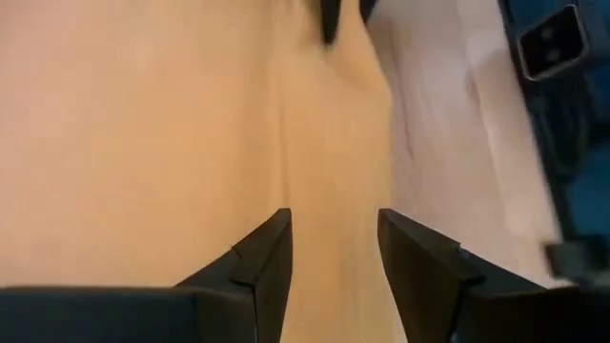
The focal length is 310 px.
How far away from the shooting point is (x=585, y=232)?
24.6cm

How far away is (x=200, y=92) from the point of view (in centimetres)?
20.0

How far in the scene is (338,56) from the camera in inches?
9.00

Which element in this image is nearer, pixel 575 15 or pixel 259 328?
pixel 259 328

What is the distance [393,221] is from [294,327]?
0.117 metres

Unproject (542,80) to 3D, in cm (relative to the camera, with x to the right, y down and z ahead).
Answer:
(19.2, -7.8, 24.9)

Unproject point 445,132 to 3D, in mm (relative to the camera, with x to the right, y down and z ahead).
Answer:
(108, -33, 241)

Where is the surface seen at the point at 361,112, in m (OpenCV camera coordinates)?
(0.039, -0.046, 0.225)

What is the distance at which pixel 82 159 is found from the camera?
0.174 metres

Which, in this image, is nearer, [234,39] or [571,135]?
[234,39]

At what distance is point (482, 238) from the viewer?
226 millimetres

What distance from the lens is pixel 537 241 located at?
23.7 centimetres

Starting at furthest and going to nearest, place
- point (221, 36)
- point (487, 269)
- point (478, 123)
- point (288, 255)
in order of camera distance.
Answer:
point (478, 123), point (221, 36), point (288, 255), point (487, 269)

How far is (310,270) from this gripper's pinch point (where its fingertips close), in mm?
90

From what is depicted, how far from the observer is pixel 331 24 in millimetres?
214

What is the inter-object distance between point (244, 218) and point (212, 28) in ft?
0.441

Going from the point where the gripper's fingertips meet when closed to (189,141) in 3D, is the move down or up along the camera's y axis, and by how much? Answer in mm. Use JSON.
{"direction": "up", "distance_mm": 40}

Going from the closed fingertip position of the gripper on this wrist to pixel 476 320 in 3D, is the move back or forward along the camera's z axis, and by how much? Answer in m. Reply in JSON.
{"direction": "back", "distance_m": 0.054}

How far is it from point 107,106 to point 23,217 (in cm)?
7.4

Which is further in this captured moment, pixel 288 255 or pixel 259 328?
pixel 288 255

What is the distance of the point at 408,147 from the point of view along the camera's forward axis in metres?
0.229

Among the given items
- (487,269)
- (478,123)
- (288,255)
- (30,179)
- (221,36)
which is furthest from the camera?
(478,123)

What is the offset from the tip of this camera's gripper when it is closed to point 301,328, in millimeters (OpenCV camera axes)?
(-14, 71, 71)

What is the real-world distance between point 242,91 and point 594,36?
0.250 metres

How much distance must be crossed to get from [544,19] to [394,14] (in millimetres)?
117

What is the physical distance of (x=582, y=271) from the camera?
23.3 centimetres

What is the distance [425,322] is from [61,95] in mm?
219
